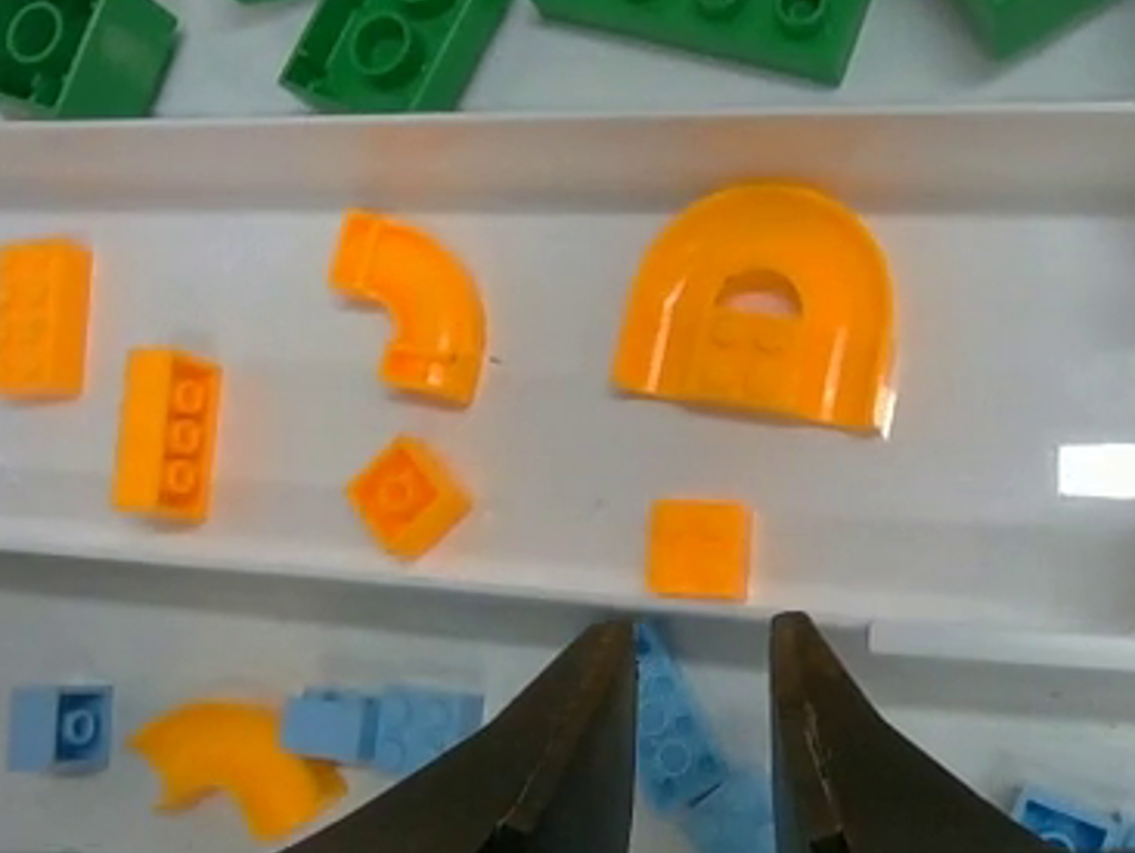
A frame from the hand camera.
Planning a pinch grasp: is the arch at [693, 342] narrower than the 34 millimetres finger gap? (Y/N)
N
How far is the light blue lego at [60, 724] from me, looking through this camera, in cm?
23.4 centimetres
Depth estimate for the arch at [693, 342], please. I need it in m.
0.217 metres
